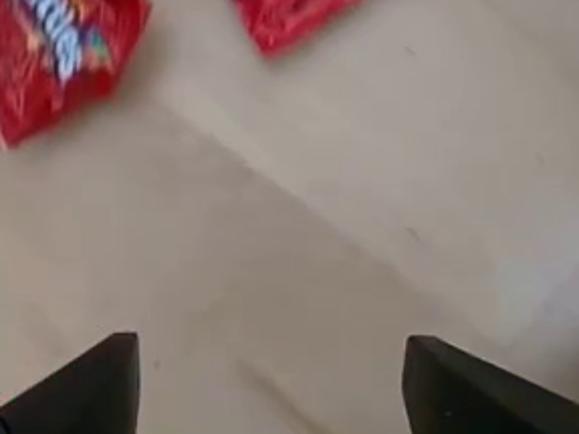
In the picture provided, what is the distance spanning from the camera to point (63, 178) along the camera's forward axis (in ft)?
0.800

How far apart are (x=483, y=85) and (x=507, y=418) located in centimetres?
18.1

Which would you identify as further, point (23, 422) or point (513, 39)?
point (513, 39)

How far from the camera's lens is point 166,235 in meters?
0.243

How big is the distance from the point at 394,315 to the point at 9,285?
0.147m

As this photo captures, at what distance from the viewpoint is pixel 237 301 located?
0.797 ft

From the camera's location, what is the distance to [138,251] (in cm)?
24.4

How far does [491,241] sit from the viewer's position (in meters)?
0.240

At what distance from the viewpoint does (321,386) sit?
0.795 ft

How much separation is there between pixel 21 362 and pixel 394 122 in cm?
16.9

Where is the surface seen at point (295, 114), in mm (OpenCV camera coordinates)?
(1, -37, 242)

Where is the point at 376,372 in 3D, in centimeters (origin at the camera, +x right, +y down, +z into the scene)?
(3.1, 5.7, 24.2)

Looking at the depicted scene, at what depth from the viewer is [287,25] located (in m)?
0.231

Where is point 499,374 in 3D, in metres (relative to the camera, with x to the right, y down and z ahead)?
(0.028, 0.021, 0.092)

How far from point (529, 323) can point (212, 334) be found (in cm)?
11.3

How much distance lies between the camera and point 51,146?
24.4 centimetres

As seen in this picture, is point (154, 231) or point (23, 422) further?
point (154, 231)

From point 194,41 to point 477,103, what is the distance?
104mm

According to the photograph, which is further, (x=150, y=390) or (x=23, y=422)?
(x=150, y=390)

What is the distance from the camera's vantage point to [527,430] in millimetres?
75

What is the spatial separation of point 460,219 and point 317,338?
6.6cm
